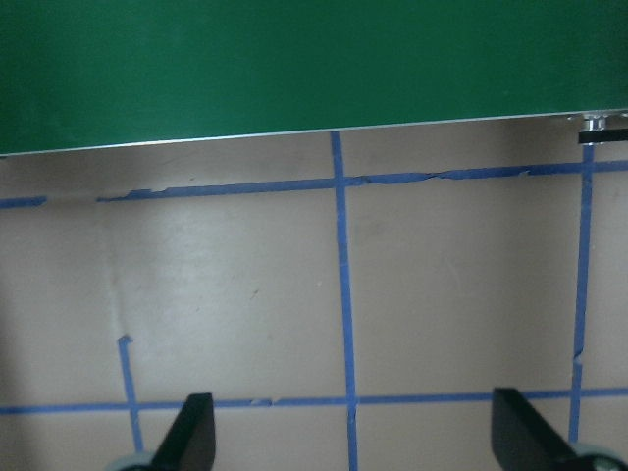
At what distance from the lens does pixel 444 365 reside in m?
0.484

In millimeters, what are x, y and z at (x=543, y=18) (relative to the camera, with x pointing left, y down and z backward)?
(-173, -167, -348)

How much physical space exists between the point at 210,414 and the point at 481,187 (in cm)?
37.4

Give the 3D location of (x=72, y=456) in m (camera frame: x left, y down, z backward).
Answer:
(0.288, 0.259, -0.528)

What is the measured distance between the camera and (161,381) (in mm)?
503

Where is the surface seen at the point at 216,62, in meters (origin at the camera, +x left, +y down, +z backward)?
(0.081, -0.138, -0.364)

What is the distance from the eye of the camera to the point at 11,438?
526 millimetres

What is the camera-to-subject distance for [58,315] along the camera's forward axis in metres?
0.492

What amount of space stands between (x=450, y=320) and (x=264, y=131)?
272 millimetres

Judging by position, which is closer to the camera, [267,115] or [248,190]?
[267,115]

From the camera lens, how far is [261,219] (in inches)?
18.15

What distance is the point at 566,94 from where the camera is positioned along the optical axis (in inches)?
14.02

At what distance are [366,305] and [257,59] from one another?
0.261 meters

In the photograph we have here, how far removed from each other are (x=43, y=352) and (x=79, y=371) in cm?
4.5

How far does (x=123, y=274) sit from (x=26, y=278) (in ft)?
0.349

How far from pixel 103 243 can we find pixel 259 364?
0.208m

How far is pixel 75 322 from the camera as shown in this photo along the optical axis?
19.41 inches

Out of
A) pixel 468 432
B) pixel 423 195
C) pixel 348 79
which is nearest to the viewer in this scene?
pixel 348 79

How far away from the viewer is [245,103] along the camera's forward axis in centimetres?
36.8

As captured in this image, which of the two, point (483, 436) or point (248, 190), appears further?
point (483, 436)

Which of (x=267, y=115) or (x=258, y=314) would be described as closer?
(x=267, y=115)

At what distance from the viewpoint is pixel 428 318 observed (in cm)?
47.5

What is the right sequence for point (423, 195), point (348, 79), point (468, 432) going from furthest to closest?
point (468, 432), point (423, 195), point (348, 79)
